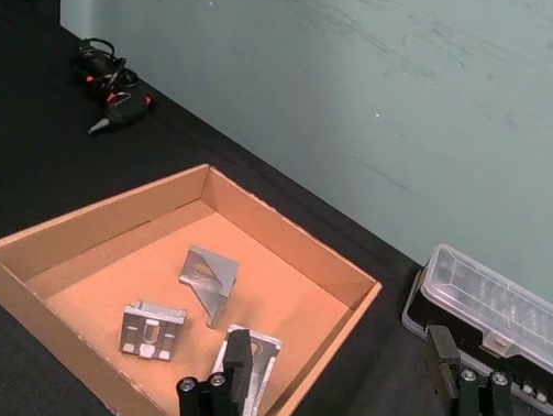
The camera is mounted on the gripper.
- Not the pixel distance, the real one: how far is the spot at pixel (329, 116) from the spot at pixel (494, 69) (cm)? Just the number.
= 28.5
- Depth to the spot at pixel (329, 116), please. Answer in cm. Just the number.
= 78.2
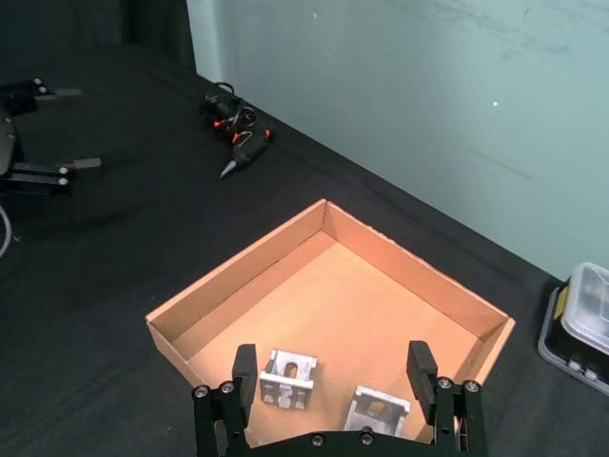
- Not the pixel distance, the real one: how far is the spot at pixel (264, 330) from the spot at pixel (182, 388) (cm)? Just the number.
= 7.5
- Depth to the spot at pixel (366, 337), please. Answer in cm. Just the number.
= 31.5
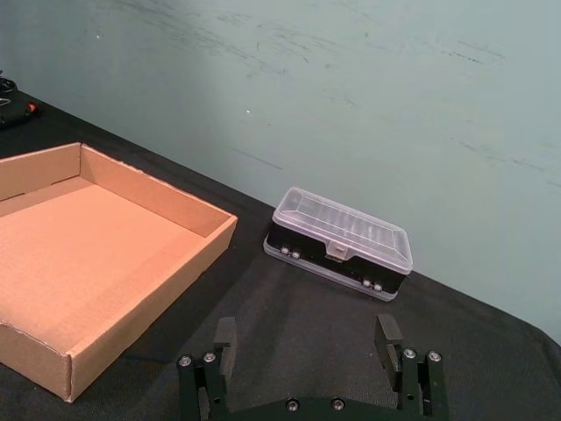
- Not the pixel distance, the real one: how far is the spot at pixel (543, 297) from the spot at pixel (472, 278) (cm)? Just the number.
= 12.9
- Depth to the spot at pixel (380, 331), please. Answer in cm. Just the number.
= 15.2
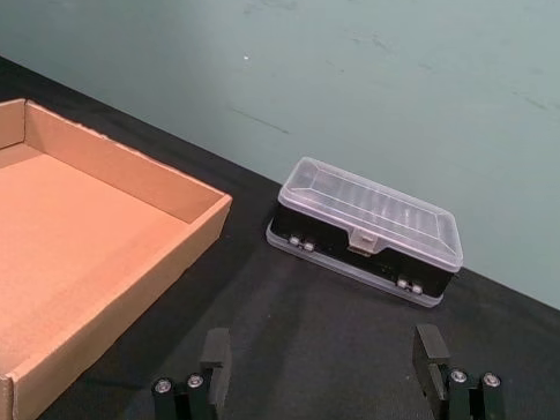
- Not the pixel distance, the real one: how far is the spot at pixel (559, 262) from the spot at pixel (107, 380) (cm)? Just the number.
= 67.2
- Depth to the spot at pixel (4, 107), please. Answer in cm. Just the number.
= 36.2
